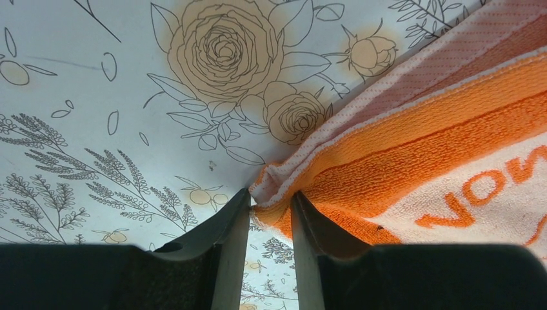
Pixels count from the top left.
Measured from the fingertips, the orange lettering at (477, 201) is 11.9 centimeters away.
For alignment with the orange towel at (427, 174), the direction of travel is right.
